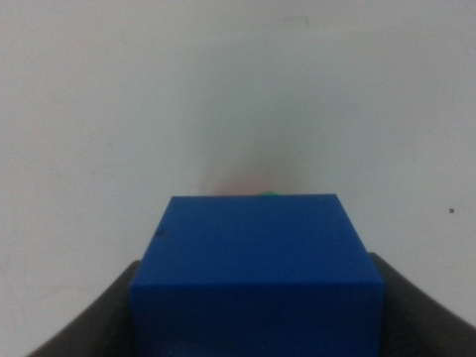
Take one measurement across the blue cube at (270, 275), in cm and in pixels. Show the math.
Physical size: about 5.7 cm
Endpoints: (135, 275), (379, 275)
Size in the image = 379 - 135 = 244 px
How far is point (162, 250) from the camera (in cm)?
10.1
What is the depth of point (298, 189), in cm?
27.7
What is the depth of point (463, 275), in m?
0.28
